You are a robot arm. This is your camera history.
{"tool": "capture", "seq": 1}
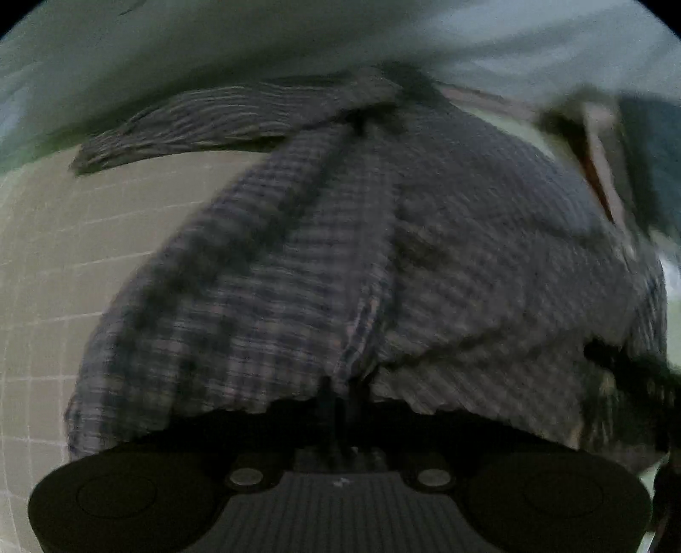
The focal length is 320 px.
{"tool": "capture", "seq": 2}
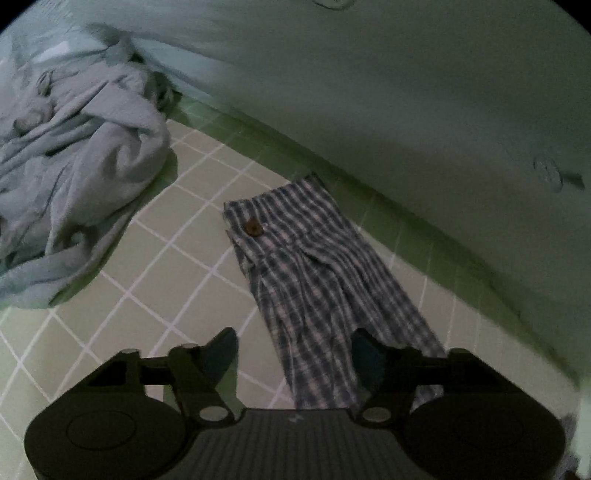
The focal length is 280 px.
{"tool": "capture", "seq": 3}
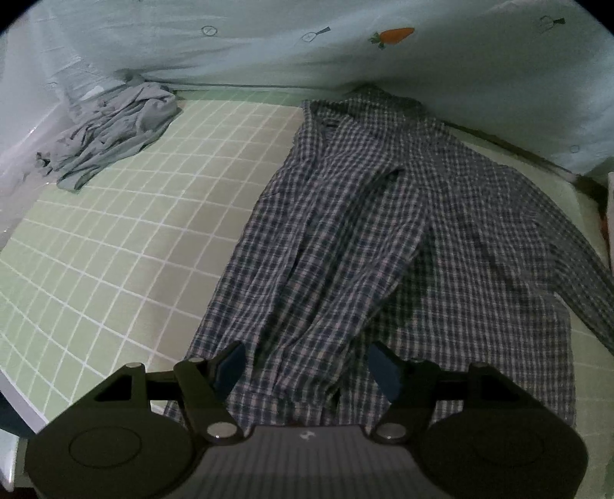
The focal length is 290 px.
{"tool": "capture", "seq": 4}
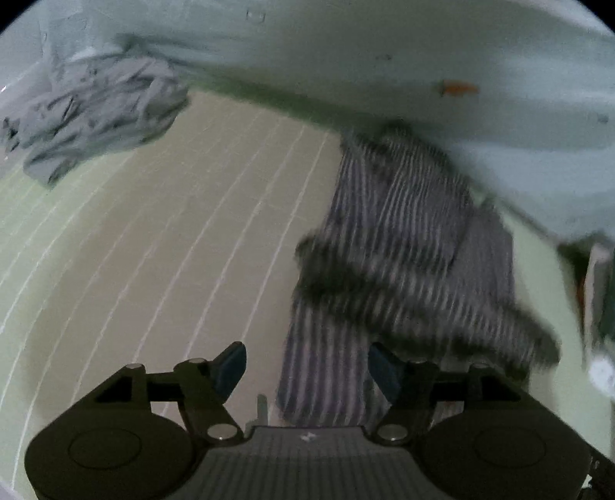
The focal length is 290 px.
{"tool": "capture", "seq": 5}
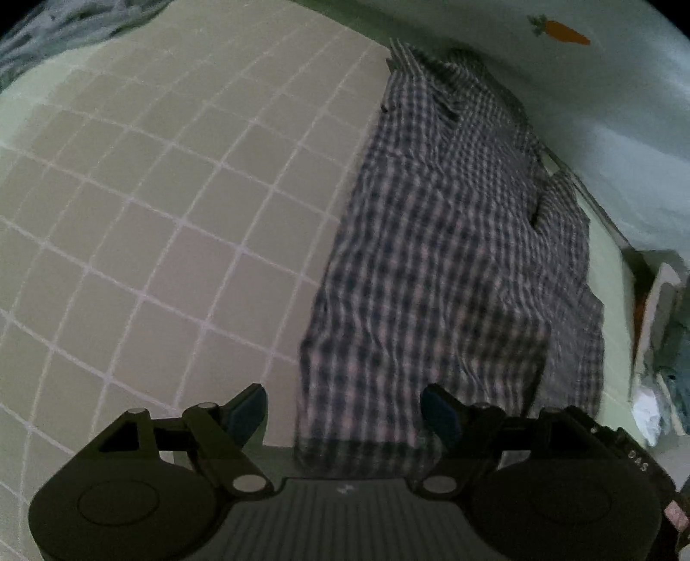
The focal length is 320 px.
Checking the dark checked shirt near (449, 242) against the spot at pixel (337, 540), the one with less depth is the spot at pixel (337, 540).
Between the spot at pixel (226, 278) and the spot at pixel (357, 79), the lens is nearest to the spot at pixel (226, 278).
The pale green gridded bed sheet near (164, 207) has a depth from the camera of 15.5 centimeters.
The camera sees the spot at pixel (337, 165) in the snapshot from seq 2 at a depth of 24.5 centimeters.
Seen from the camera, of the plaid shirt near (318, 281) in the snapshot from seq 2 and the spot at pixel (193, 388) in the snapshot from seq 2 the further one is the plaid shirt near (318, 281) in the snapshot from seq 2.
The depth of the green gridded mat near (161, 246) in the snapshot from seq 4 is 24.1 centimeters.
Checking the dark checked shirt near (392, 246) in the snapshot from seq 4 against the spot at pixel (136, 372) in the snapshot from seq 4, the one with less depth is the spot at pixel (136, 372) in the snapshot from seq 4.
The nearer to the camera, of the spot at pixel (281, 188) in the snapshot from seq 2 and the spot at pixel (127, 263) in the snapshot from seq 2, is the spot at pixel (127, 263) in the snapshot from seq 2.
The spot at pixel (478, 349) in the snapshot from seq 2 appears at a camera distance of 19.4 centimeters.
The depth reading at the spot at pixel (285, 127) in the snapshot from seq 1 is 26.0 centimeters.
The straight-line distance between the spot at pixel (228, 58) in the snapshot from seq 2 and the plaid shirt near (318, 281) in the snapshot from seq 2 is 20.4 centimeters.
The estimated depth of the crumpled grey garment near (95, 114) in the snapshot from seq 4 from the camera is 29.8 centimeters.
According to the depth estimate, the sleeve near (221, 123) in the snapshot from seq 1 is 24.7 centimeters from the camera.
